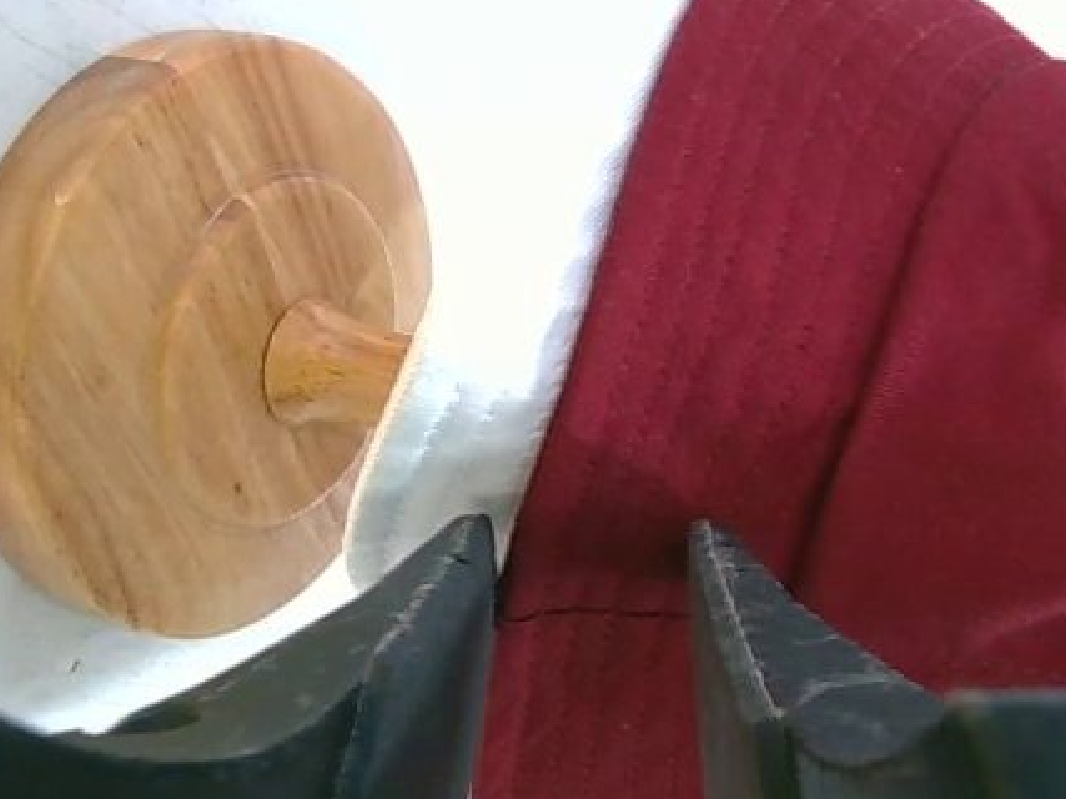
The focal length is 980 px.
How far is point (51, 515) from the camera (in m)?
0.20
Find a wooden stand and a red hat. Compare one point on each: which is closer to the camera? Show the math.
Wooden stand: pixel (190, 285), depth ~ 21.6 cm
Red hat: pixel (1057, 385), depth ~ 13.8 cm
Depths: 13.8 < 21.6
Closer: red hat
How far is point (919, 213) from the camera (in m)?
0.15
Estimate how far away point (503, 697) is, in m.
0.15
